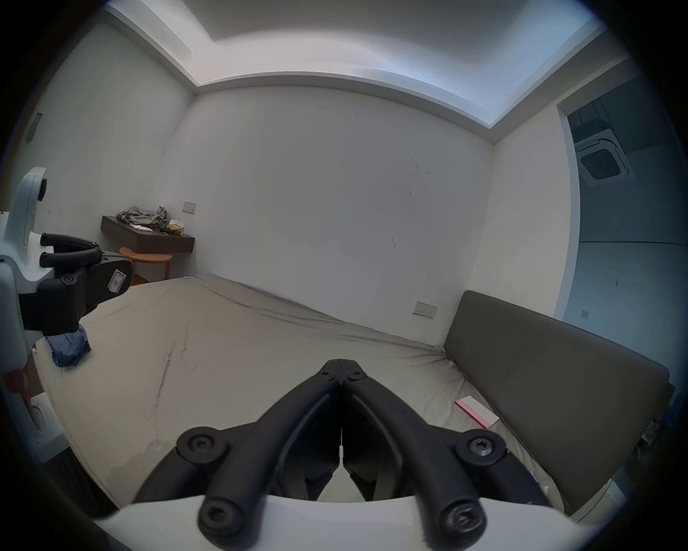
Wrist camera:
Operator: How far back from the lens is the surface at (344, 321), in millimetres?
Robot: 1431 mm or so.
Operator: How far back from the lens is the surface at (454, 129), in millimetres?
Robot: 1281 mm or so.
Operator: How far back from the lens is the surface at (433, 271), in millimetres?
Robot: 1411 mm or so.
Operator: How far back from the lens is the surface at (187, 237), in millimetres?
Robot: 1384 mm or so.
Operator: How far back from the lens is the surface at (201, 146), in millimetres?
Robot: 1396 mm or so.
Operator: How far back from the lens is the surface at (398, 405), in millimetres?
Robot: 65 mm or so.
